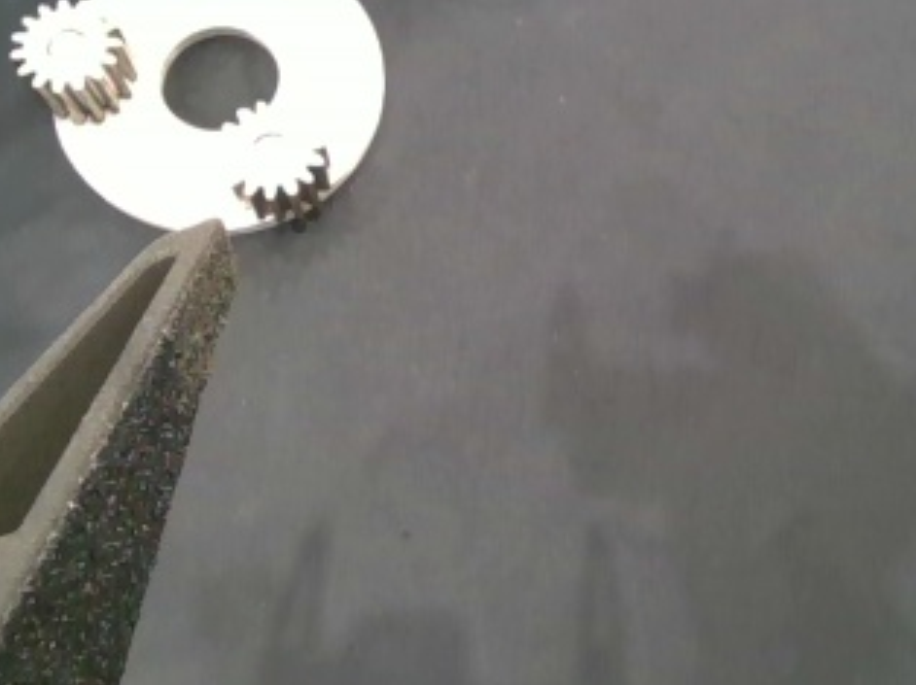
The estimated width of the silver planetary gear seen at 68,45 is 1.8 inches.
